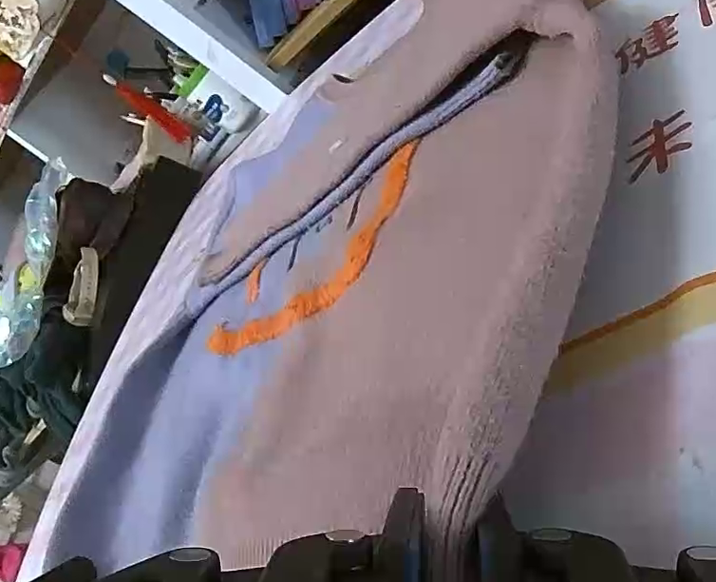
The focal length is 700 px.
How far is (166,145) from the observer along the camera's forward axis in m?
1.02

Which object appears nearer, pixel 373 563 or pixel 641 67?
pixel 373 563

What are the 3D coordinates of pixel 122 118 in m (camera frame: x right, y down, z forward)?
(-0.389, -0.284, 1.100)

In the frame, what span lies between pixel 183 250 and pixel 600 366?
643 millimetres

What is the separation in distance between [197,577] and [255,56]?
836mm

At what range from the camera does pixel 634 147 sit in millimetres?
209

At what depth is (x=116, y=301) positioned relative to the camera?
2.698 ft

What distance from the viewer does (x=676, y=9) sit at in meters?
0.24

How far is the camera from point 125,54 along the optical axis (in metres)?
1.18

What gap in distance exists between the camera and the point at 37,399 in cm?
85.0

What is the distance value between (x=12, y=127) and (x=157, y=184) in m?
0.32

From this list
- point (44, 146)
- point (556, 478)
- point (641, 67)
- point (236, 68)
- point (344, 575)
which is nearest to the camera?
point (344, 575)

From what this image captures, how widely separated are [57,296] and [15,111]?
33.3 centimetres

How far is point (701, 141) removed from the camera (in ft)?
0.60

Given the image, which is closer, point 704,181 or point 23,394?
point 704,181

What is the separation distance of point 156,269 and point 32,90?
0.44 meters

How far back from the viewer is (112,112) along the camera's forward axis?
1164 millimetres

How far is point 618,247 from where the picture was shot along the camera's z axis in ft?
0.61

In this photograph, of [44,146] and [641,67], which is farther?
[44,146]

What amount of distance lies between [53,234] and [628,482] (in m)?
0.86

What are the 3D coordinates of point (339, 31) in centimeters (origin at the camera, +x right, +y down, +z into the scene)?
(-2.6, -29.8, 78.1)

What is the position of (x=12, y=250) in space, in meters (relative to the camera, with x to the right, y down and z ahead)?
(-0.544, -0.069, 1.022)

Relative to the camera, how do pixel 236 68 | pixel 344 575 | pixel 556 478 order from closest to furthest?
pixel 344 575
pixel 556 478
pixel 236 68
